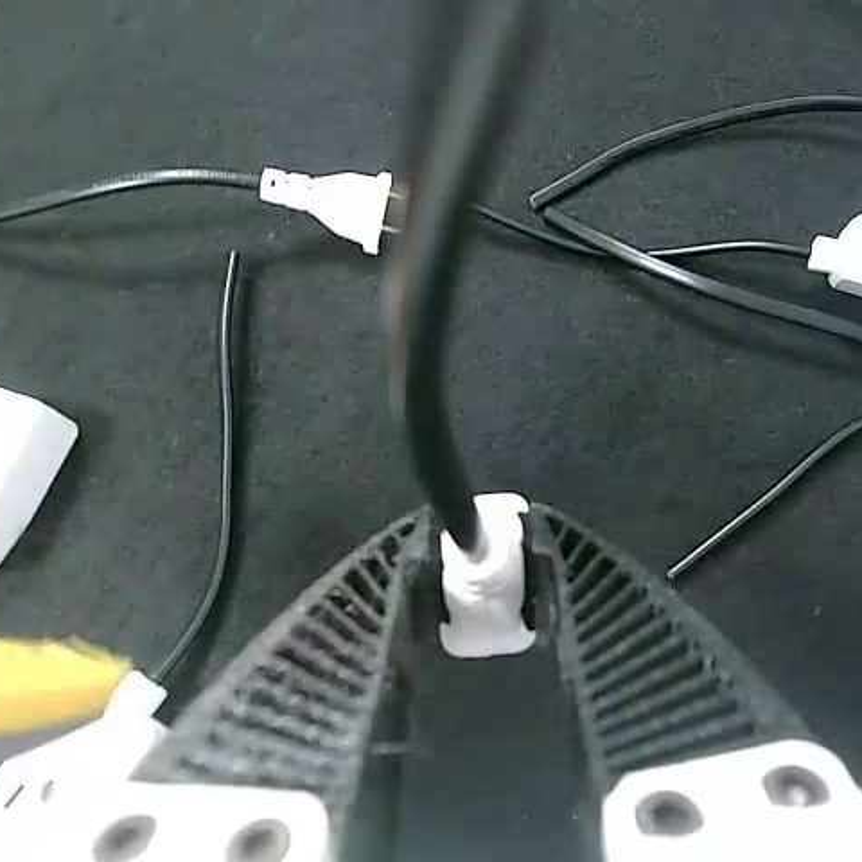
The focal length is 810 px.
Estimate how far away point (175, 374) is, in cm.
25.2
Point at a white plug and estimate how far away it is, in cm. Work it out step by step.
Position in the image: (482, 609)
Edge pixels: (480, 493), (489, 657)
Span in pixels = sqrt((489 - 480)^2 + (657 - 493)^2) = 164 px
Real span: about 2.7 cm
Depth = focal length * real span / span in pixels = 810 * 2.7 / 164 = 13.3 cm
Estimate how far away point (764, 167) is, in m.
0.26
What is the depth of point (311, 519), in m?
0.23
